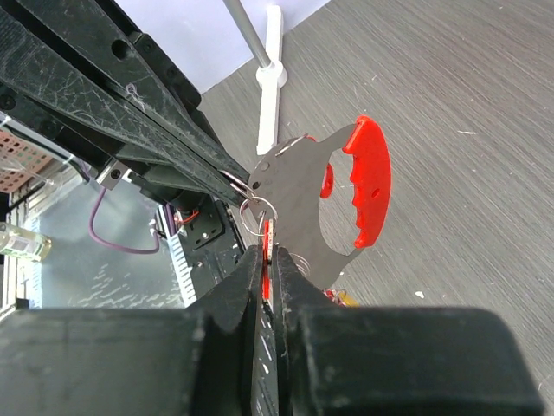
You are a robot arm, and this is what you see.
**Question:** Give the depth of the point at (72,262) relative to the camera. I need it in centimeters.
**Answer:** 73.1 centimeters.

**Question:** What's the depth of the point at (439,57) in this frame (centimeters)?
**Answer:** 54.4 centimeters.

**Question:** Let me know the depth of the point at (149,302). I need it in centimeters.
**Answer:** 60.1 centimeters.

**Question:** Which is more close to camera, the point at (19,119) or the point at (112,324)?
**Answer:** The point at (112,324).

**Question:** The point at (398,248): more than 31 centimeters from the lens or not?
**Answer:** Yes.

